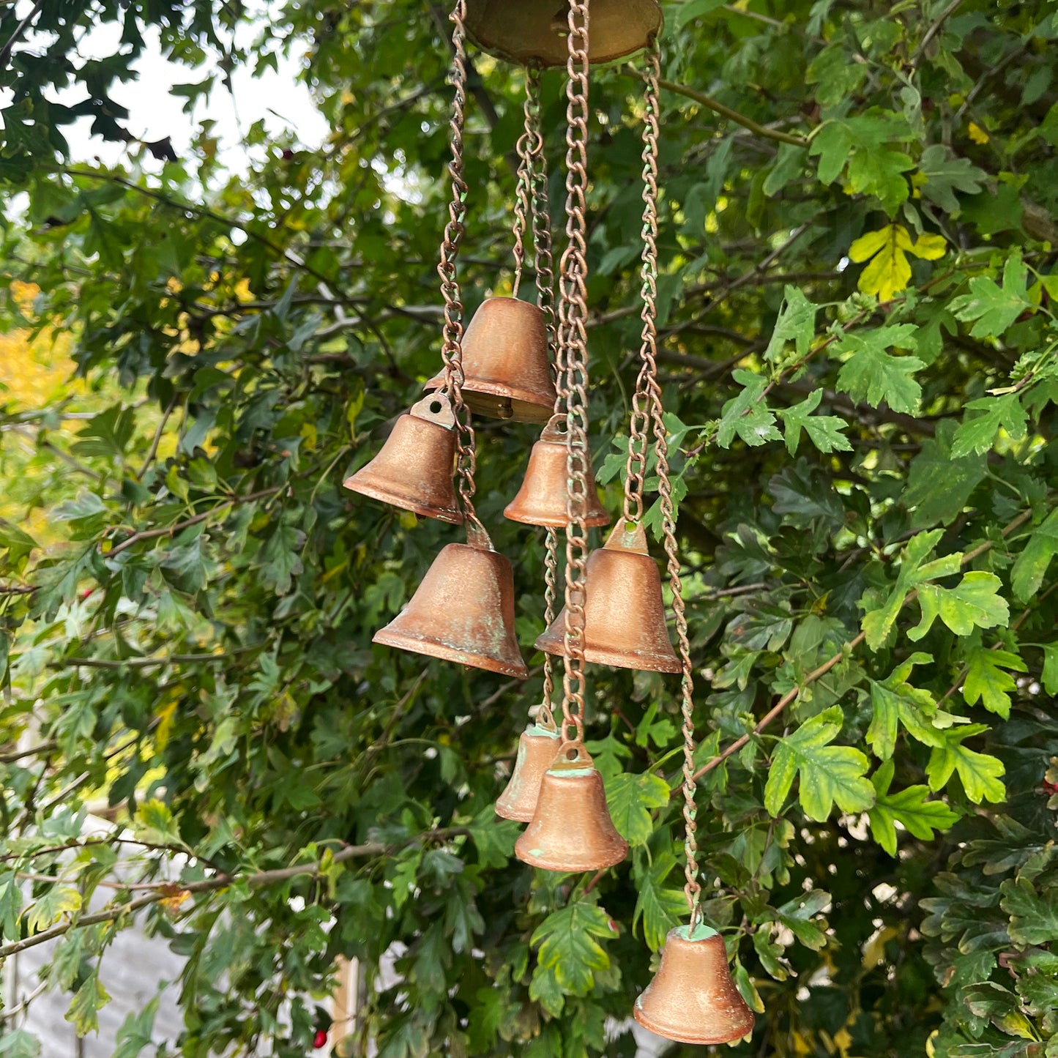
**Let me know the depth of the yellow leaf at 884,261. In cm, please.**
74.3 centimetres

**What is the depth value of the metal chain at 661,466, in cm?**
57.8 centimetres

**I want to know how far the metal chain at 661,466 is from the tree branch at 836,660. In cm, please.**
14.4 centimetres

**So how far away from us is the green leaf at 818,770 in this picture, in cm?**
61.0 centimetres

**Distance from camera: which is greater, the tree branch at 836,660 or the bell rim at 447,653?**
The tree branch

